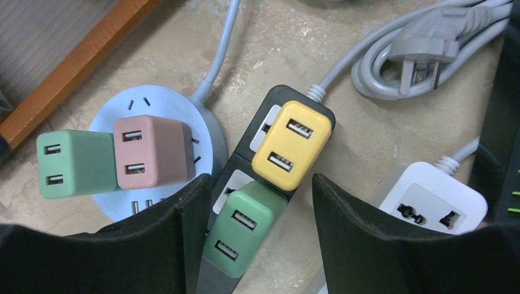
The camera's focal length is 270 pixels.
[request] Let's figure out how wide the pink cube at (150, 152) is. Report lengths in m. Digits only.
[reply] 0.046
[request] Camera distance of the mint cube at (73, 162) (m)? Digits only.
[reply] 0.153
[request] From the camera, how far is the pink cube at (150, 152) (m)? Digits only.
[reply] 0.142
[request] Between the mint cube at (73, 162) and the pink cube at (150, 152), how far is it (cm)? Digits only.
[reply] 5.1
